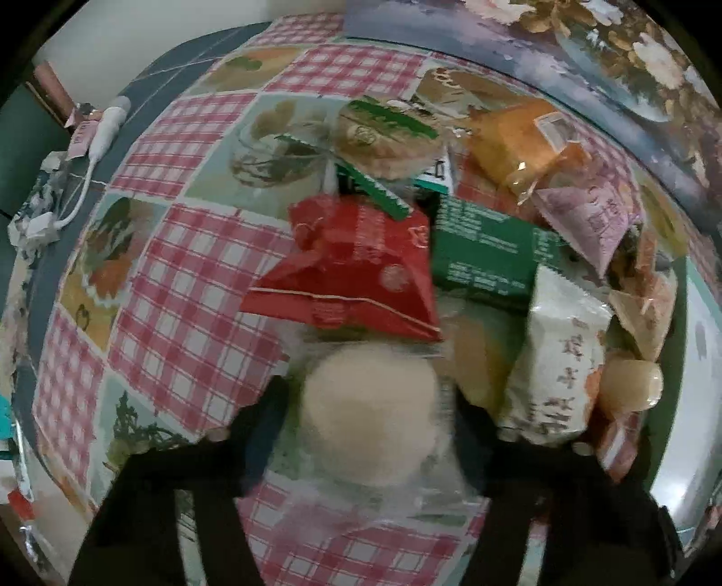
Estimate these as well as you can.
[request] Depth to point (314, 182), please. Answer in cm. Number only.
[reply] 14.9
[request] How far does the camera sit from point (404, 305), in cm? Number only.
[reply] 9.2
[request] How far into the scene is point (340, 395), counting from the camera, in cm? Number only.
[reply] 9.1
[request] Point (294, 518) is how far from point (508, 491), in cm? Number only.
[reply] 10.7
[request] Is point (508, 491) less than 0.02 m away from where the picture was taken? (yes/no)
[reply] No.
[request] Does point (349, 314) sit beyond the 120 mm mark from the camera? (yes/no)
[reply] No.
